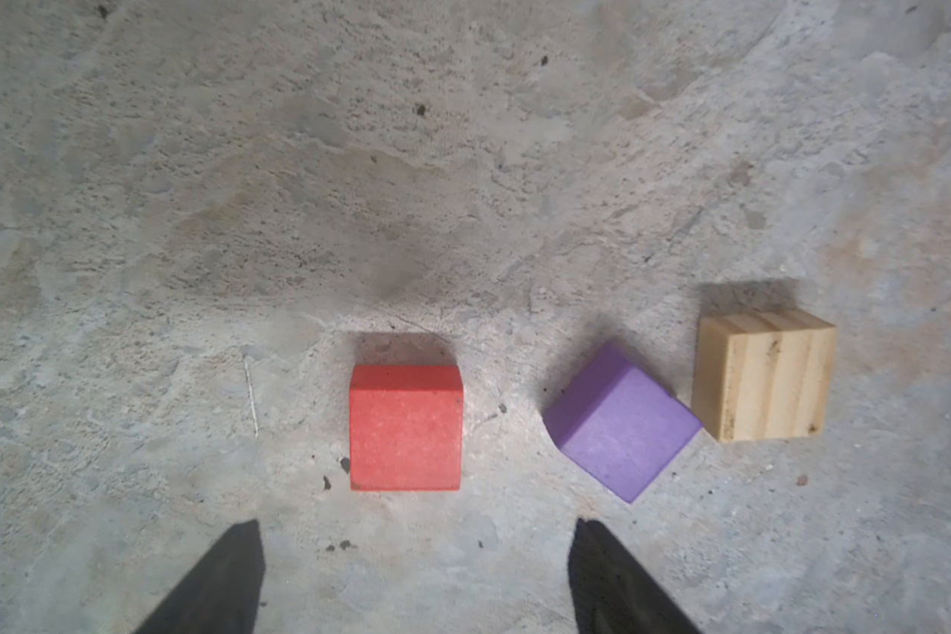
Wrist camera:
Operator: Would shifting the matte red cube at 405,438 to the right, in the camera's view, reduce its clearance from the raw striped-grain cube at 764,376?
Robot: yes
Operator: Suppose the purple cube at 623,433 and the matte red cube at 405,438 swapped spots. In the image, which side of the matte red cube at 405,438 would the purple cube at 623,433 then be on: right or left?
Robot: left
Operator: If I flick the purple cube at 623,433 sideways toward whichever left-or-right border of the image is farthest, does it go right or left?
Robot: left
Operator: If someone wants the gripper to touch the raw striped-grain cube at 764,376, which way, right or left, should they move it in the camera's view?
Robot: right
